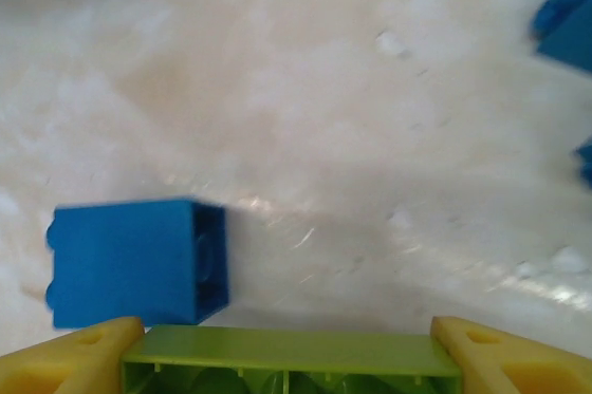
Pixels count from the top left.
- Whether the blue lego at (x=137, y=262) is to the gripper's right.
= No
- What distance is the blue lego at (x=137, y=262) from the camera at, in m?
= 0.103
- How big is the sideways gap from the hand to the long lime green lego at (x=292, y=380), and which way, in m?
= right: 0.002
